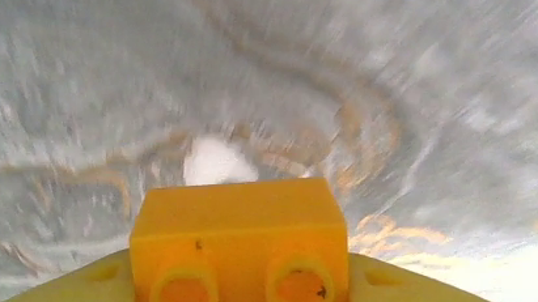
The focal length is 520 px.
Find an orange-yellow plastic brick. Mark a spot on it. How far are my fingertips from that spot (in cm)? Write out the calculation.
Where the fingertips would meet: at (242, 284), depth ≈ 9.3 cm
Orange-yellow plastic brick: at (238, 266), depth ≈ 7.4 cm
Ahead = object depth - fingertip depth = 7.4 - 9.3 = -1.9 cm
Right of the fingertips ≈ -0.1 cm
Down from the fingertips ≈ -1.0 cm
Total distance = √(ahead² + right² + down²) = √((-1.9)² + (-0.1)² + (-1.0)²) = 2.1 cm
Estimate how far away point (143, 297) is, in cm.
7.4
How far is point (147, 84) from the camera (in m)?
0.151
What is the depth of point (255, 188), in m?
0.090
